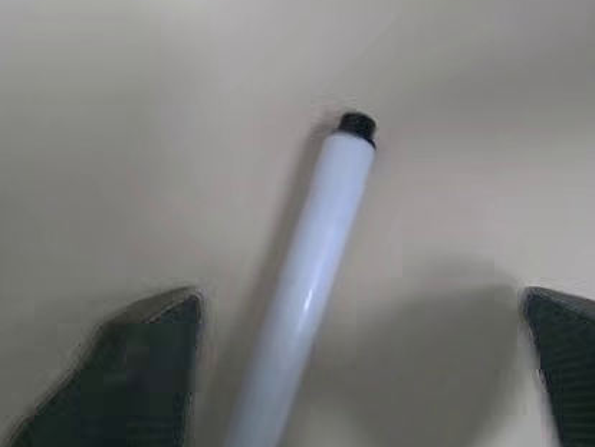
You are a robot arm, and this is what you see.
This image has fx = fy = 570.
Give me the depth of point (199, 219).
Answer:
~4.2 inches.
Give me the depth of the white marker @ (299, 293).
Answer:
~3.7 inches.
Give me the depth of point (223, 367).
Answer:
~3.9 inches.
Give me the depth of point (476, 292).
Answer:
~4.1 inches.
